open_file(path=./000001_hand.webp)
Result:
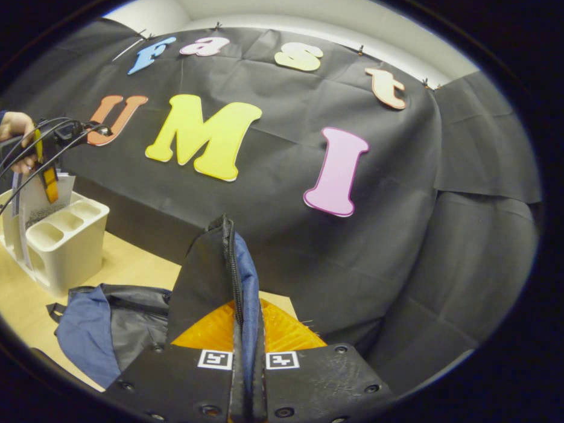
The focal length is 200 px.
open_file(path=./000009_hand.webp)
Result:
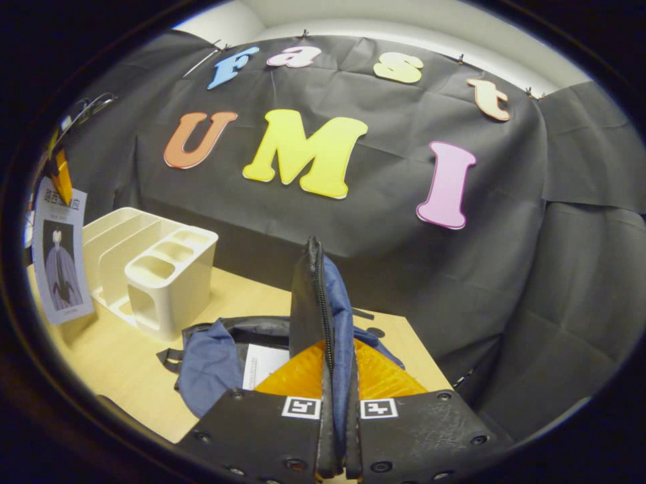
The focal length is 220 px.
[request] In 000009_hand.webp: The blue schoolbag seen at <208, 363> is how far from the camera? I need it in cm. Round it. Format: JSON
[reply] {"answer_cm": 28}
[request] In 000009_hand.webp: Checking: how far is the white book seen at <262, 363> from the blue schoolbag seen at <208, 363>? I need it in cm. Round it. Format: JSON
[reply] {"answer_cm": 10}
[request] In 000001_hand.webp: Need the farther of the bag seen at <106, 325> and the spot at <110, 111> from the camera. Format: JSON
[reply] {"answer": "spot at <110, 111>"}
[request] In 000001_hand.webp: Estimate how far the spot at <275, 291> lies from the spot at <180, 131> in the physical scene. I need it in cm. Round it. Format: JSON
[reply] {"answer_cm": 74}
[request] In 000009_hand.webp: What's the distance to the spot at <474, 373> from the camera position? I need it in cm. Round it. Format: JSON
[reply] {"answer_cm": 61}
